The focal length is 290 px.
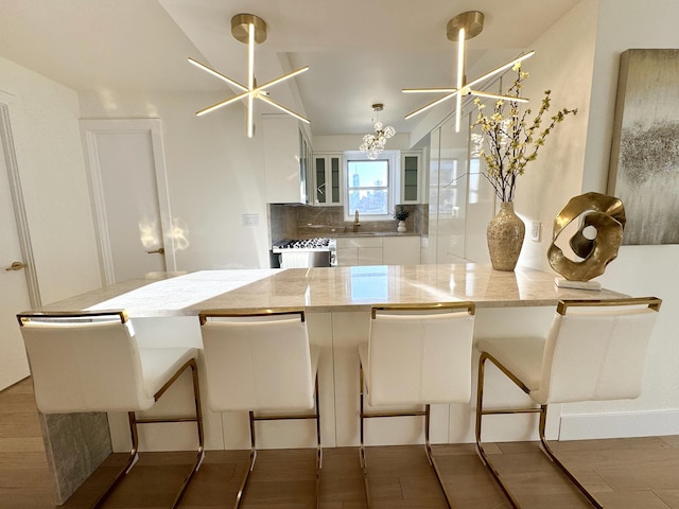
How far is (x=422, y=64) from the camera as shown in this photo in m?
2.44

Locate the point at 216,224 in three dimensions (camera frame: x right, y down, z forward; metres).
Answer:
(-1.27, -0.31, 3.03)

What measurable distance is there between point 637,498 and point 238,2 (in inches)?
112

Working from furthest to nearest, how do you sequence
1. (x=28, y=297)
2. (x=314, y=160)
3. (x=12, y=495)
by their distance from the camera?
1. (x=314, y=160)
2. (x=28, y=297)
3. (x=12, y=495)

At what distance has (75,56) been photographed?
2170mm

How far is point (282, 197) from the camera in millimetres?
3098

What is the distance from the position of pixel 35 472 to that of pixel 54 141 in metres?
2.55

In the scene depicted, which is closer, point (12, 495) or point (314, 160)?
point (12, 495)

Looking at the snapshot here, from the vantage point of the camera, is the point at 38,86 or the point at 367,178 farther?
the point at 367,178

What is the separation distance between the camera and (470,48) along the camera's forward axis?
1.77m

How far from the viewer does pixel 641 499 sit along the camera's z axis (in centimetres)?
128

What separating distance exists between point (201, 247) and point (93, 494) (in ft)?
6.85

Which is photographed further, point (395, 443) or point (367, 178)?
point (367, 178)

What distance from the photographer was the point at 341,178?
16.2 ft

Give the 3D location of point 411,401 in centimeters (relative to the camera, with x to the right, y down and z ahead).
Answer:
(27, 56, 111)

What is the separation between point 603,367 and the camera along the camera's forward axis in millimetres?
1080

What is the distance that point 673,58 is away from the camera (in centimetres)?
134

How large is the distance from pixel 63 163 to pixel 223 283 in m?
2.38

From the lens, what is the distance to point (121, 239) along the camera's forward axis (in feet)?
9.81

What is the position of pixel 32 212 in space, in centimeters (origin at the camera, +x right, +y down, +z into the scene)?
(-247, -34, 234)

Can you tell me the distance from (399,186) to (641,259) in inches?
148

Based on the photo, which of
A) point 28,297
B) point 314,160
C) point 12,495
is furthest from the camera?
point 314,160

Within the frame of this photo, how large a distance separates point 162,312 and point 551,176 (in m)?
2.06
